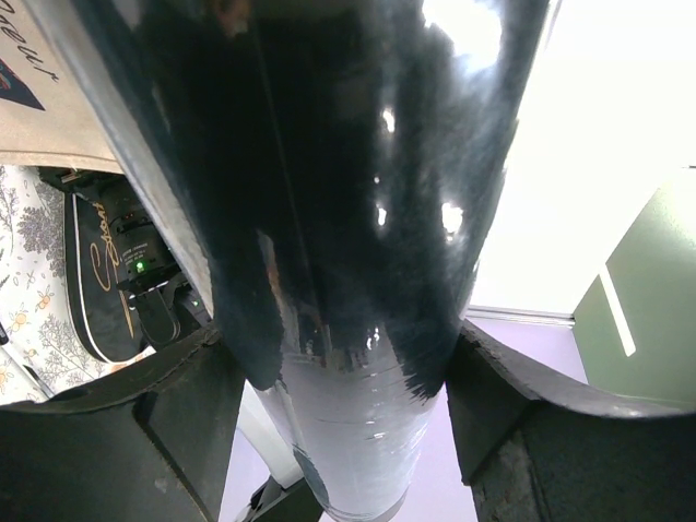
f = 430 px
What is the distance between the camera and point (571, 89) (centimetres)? 72.9 centimetres
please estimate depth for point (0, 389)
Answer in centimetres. 42.1 centimetres
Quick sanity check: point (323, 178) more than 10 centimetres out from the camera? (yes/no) No
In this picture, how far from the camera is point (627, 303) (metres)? 2.631 metres
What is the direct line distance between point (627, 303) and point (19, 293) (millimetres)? 3041 millimetres
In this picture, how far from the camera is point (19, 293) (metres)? 0.432 metres
